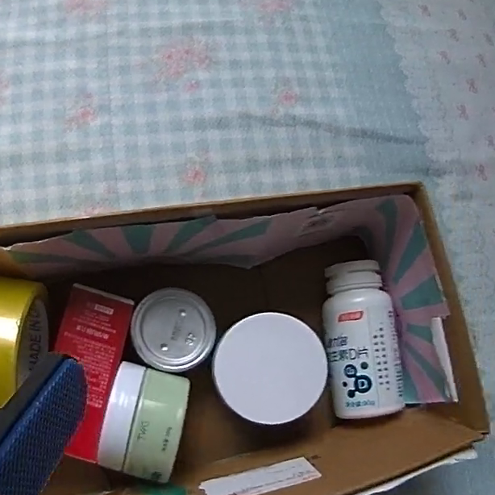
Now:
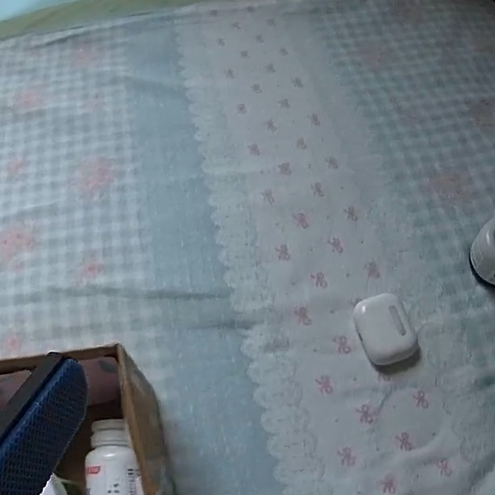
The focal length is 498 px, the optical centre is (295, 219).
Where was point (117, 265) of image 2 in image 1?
[314, 98]
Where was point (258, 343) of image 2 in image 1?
[448, 192]
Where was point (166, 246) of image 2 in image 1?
[361, 86]
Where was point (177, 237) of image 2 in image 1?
[370, 79]
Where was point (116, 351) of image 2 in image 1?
[416, 189]
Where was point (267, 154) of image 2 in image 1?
[436, 16]
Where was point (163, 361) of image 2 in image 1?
hidden
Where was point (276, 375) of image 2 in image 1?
[464, 223]
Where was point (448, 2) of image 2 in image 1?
out of view
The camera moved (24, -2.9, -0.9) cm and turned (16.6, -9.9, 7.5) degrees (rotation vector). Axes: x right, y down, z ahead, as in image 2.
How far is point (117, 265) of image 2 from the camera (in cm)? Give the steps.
Same point in image 1: (314, 98)
Lens distortion: too large to triangulate
Depth ≈ 42.0 cm
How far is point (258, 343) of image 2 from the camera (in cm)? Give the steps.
Same point in image 1: (448, 192)
Lens distortion: too large to triangulate
Depth ≈ 39.5 cm
